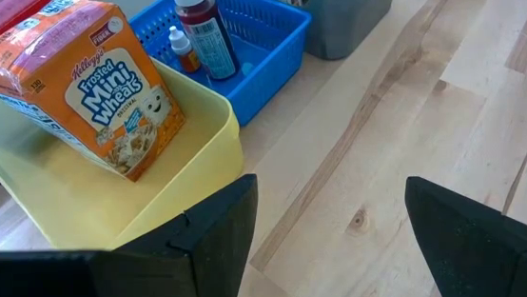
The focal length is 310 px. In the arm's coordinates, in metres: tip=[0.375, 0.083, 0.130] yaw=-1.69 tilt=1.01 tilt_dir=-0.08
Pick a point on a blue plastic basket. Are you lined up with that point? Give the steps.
Blue plastic basket: pixel (266, 25)
Where the gripper would land if lowered straight down: (329, 273)
Error right in the picture ≈ -0.051 m
Error up in the picture ≈ 0.214 m
Picture right, in the arm's axes = (cos(yaw), sin(yaw)) = (cos(-1.69), sin(-1.69)) = (-0.119, -0.993)
Picture up, in the arm's axes = (-sin(yaw), cos(yaw)) = (0.993, -0.119)
Move = error right × picture right + error up × picture up = -0.051 × (-0.119, -0.993) + 0.214 × (0.993, -0.119) = (0.219, 0.025) m
New position = tip + move = (0.375, 0.083) + (0.219, 0.025) = (0.594, 0.108) m
Distance to move = √(0.219² + 0.025²) = 0.220 m
Lined up (within 0.02 m)? 0.220 ≥ 0.02, so no
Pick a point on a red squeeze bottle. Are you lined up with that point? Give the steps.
Red squeeze bottle: pixel (197, 10)
Where the gripper would land if lowered straight down: (329, 273)
Error right in the picture ≈ -0.099 m
Error up in the picture ≈ 0.178 m
Picture right, in the arm's axes = (cos(yaw), sin(yaw)) = (cos(-1.69), sin(-1.69)) = (-0.119, -0.993)
Picture up, in the arm's axes = (-sin(yaw), cos(yaw)) = (0.993, -0.119)
Move = error right × picture right + error up × picture up = -0.099 × (-0.119, -0.993) + 0.178 × (0.993, -0.119) = (0.189, 0.077) m
New position = tip + move = (0.375, 0.083) + (0.189, 0.077) = (0.564, 0.160) m
Distance to move = √(0.189² + 0.077²) = 0.204 m
Lined up (within 0.02 m)? 0.204 ≥ 0.02, so no
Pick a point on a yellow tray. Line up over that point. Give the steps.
Yellow tray: pixel (90, 208)
Where the gripper would land if lowered straight down: (329, 273)
Error right in the picture ≈ -0.189 m
Error up in the picture ≈ 0.051 m
Picture right, in the arm's axes = (cos(yaw), sin(yaw)) = (cos(-1.69), sin(-1.69)) = (-0.119, -0.993)
Picture up, in the arm's axes = (-sin(yaw), cos(yaw)) = (0.993, -0.119)
Move = error right × picture right + error up × picture up = -0.189 × (-0.119, -0.993) + 0.051 × (0.993, -0.119) = (0.073, 0.182) m
New position = tip + move = (0.375, 0.083) + (0.073, 0.182) = (0.448, 0.265) m
Distance to move = √(0.073² + 0.182²) = 0.196 m
Lined up already (within 0.02 m)? 0.196 ≥ 0.02, so no
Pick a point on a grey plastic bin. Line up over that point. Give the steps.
Grey plastic bin: pixel (349, 8)
Where the gripper would land if lowered straight down: (329, 273)
Error right in the picture ≈ 0.026 m
Error up in the picture ≈ 0.196 m
Picture right, in the arm's axes = (cos(yaw), sin(yaw)) = (cos(-1.69), sin(-1.69)) = (-0.119, -0.993)
Picture up, in the arm's axes = (-sin(yaw), cos(yaw)) = (0.993, -0.119)
Move = error right × picture right + error up × picture up = 0.026 × (-0.119, -0.993) + 0.196 × (0.993, -0.119) = (0.192, -0.049) m
New position = tip + move = (0.375, 0.083) + (0.192, -0.049) = (0.567, 0.034) m
Distance to move = √(0.192² + (-0.049)²) = 0.198 m
Lined up already (within 0.02 m)? 0.198 ≥ 0.02, so no
